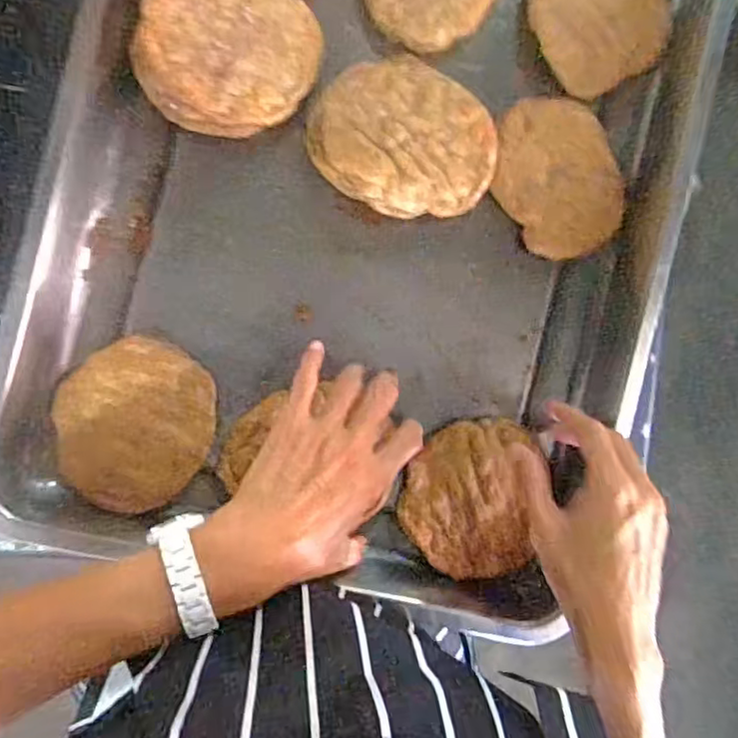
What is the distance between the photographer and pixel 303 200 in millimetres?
416

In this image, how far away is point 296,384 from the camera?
364 millimetres

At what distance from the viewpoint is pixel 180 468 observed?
39.6cm

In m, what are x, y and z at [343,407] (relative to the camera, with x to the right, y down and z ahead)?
(-0.015, 0.023, 0.364)

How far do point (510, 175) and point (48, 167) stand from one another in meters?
0.294

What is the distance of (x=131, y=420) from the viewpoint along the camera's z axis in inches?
15.30

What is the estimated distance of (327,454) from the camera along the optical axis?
1.133 feet

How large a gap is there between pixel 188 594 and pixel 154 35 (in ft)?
1.008

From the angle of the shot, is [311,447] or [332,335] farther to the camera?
[332,335]

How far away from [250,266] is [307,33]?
155 millimetres

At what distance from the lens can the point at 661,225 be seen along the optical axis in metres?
0.408

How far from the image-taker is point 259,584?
0.316m

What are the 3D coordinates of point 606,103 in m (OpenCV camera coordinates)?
(0.175, -0.196, 0.450)

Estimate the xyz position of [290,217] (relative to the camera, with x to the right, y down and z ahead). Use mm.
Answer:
(-54, -103, 415)

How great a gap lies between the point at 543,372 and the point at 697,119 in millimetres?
198

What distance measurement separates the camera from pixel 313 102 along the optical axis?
40.3cm

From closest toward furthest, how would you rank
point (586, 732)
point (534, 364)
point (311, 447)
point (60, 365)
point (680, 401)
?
point (586, 732), point (311, 447), point (60, 365), point (534, 364), point (680, 401)

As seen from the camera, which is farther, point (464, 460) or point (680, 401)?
point (680, 401)

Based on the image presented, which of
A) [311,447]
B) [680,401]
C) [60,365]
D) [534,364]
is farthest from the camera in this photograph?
[680,401]

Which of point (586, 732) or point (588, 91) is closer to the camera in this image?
point (586, 732)

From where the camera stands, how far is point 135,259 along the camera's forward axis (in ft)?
1.312

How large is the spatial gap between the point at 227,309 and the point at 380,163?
0.454 ft

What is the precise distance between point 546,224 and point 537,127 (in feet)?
0.217
